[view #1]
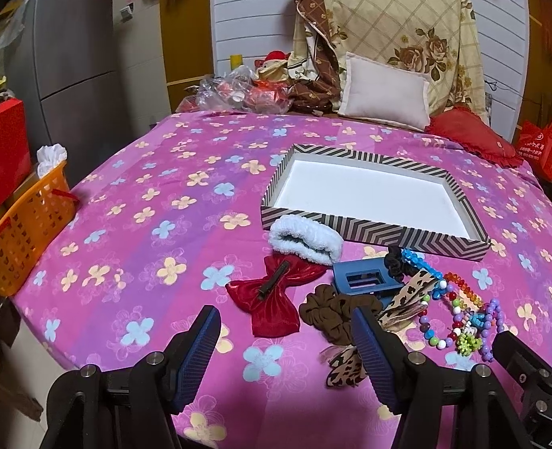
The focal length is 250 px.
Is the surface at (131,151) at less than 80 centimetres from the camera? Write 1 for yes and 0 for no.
1
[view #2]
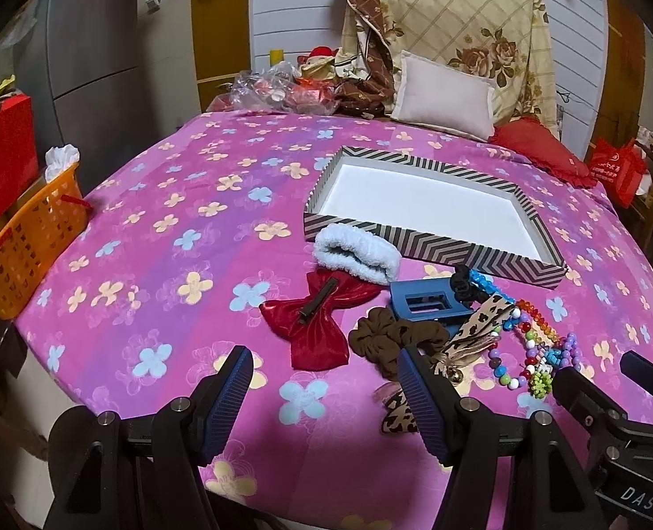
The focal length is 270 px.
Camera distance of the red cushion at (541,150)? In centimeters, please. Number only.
62.1
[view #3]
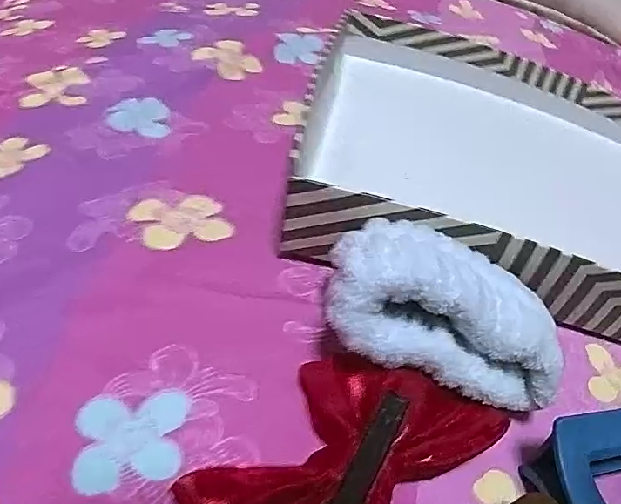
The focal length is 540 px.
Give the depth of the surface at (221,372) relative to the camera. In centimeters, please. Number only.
17.1
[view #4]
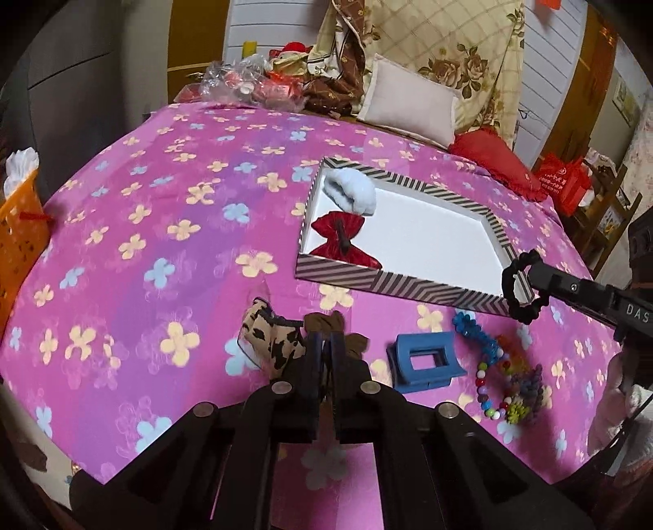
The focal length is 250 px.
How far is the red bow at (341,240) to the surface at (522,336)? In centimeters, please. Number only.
28.3
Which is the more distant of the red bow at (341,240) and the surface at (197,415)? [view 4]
red bow at (341,240)
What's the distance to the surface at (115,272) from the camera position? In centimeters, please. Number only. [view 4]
21.2
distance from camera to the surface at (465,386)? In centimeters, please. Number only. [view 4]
20.9
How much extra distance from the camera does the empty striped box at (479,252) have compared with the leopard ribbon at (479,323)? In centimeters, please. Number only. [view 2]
7.0
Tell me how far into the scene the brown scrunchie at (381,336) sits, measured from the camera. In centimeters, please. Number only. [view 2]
19.4
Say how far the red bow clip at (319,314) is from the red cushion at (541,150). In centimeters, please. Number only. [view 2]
91.5
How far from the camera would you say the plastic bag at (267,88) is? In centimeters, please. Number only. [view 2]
86.8
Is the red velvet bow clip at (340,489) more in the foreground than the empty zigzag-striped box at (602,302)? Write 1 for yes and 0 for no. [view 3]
1
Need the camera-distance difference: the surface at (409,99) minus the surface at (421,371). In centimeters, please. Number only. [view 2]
76.8
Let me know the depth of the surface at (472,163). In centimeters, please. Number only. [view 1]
55.1
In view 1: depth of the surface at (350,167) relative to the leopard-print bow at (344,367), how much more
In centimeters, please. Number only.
30.2
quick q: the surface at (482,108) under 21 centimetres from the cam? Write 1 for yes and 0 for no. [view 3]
0
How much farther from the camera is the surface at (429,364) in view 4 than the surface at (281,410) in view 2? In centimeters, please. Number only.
4.7
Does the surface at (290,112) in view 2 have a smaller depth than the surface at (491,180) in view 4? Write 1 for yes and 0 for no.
0
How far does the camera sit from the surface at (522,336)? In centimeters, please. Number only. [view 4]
26.2
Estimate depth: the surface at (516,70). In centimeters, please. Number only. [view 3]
35.6
